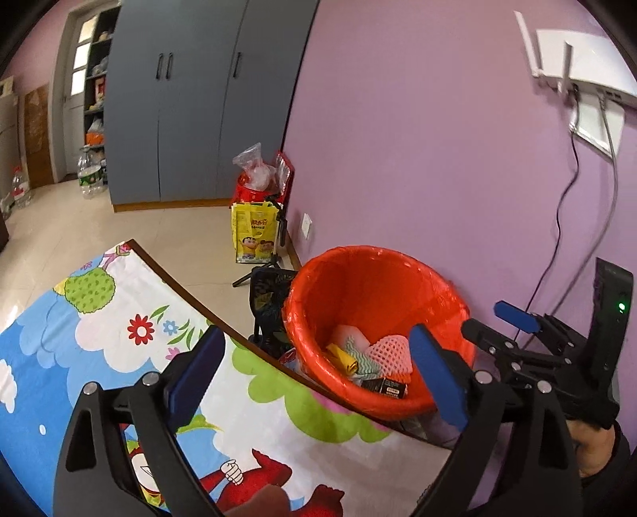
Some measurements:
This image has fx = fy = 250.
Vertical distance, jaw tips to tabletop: 135 millimetres.
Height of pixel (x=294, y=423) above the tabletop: 0 millimetres.
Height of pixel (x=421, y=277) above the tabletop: 26 millimetres.
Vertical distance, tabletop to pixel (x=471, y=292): 35 millimetres.
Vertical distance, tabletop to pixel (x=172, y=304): 0 millimetres.
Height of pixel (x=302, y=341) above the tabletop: 28 millimetres.
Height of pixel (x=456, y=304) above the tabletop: 36 millimetres.
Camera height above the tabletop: 243 millimetres.
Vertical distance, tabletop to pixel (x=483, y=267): 85 millimetres.
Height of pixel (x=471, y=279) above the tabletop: 52 millimetres.
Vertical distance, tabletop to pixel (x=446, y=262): 35 millimetres.
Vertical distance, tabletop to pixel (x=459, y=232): 97 millimetres.
